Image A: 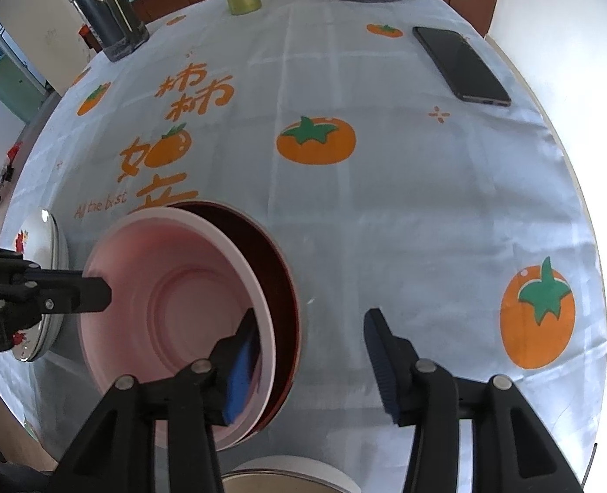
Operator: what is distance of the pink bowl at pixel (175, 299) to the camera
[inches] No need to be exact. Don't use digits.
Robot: six inches
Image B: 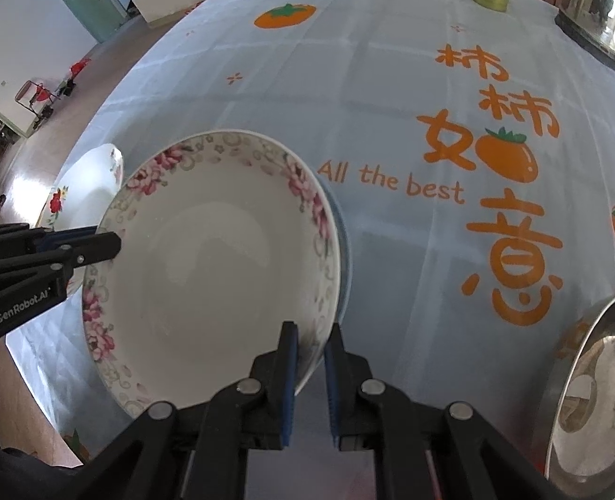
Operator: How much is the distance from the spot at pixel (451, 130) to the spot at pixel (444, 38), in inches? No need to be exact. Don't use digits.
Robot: six inches
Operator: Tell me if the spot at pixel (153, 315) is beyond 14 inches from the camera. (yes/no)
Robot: no
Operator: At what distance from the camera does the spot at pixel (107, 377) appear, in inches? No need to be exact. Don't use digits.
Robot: five inches
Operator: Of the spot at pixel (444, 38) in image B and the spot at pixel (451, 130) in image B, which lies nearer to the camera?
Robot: the spot at pixel (451, 130) in image B
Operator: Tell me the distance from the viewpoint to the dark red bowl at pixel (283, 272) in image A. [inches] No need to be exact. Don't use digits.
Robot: four inches
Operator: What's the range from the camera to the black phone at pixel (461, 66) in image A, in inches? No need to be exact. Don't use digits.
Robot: eight inches
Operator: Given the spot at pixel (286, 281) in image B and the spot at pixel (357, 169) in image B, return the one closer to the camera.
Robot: the spot at pixel (286, 281) in image B
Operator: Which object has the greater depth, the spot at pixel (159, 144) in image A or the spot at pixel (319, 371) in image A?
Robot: the spot at pixel (159, 144) in image A
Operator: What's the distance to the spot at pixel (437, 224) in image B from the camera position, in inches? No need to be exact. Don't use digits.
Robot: seven inches
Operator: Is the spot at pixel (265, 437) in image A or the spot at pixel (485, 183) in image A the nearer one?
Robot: the spot at pixel (265, 437) in image A
